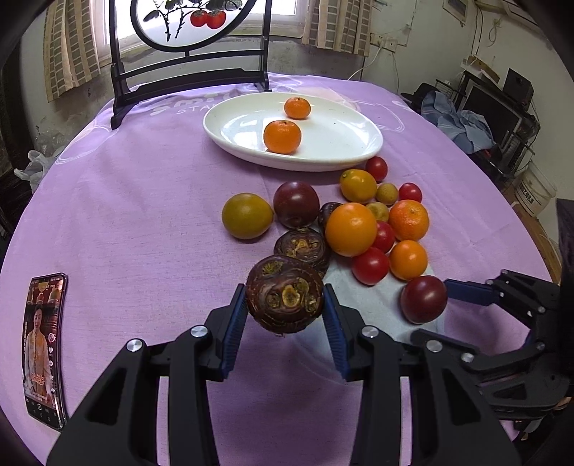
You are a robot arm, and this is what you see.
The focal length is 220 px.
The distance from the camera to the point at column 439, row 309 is 127 mm.
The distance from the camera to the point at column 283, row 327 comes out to 104 mm.
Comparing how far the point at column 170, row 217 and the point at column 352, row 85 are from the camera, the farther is the point at column 352, row 85.
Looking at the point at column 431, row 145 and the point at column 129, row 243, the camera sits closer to the point at column 129, row 243.
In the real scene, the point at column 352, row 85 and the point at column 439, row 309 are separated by 635 mm, point to point.
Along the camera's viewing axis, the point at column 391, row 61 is 884 mm out.
